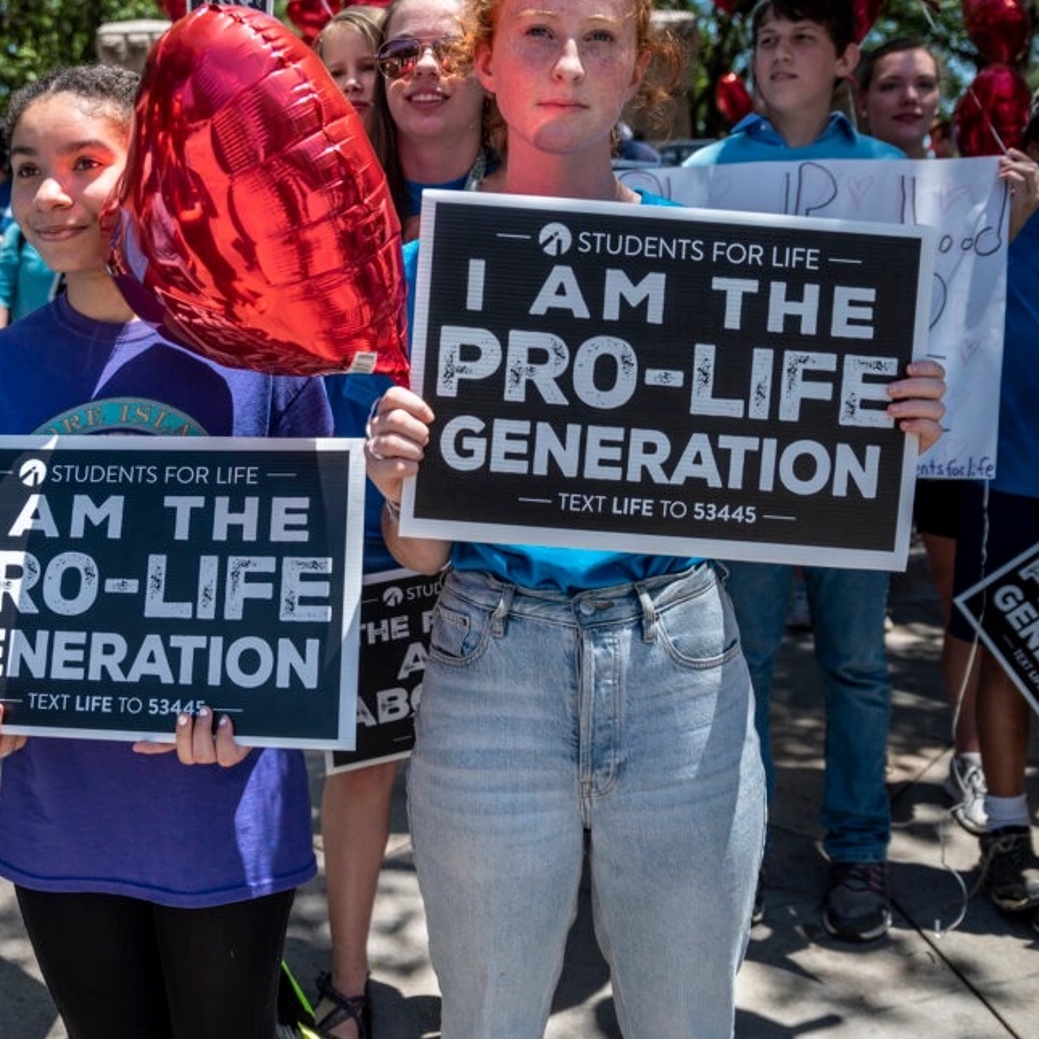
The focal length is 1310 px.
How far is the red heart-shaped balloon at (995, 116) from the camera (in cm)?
430.1
